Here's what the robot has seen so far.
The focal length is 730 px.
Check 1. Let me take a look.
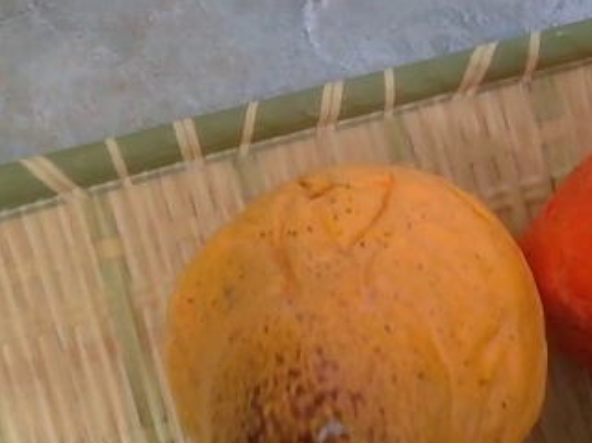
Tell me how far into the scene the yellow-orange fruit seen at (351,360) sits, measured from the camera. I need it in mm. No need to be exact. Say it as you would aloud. eighty-four millimetres
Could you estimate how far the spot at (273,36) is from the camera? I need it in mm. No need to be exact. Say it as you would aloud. one hundred seventy-five millimetres
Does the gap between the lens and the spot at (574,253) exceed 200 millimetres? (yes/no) no
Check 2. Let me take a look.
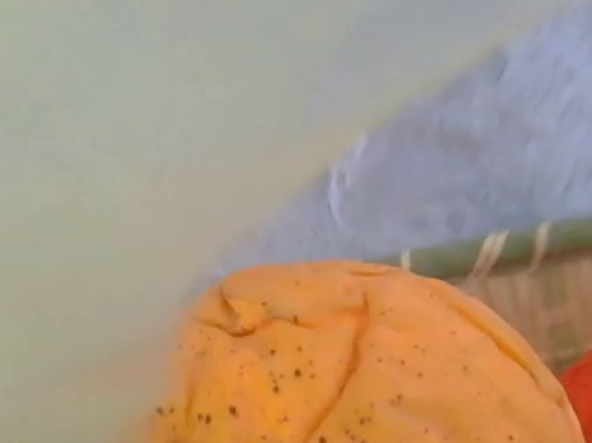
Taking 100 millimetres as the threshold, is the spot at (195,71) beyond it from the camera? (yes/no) yes
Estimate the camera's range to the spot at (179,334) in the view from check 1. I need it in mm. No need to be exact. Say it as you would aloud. one hundred twenty-seven millimetres
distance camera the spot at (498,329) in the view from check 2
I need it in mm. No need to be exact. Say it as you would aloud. ninety-five millimetres
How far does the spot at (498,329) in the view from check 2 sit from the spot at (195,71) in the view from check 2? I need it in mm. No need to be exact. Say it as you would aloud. one hundred twenty-three millimetres
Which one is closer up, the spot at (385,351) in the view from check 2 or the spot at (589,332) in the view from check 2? the spot at (385,351) in the view from check 2
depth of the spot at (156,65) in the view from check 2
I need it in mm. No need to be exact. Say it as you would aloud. one hundred ninety-two millimetres
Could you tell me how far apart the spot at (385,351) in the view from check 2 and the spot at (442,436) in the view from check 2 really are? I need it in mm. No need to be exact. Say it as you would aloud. twelve millimetres
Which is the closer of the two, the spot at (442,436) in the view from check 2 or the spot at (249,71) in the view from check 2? the spot at (442,436) in the view from check 2
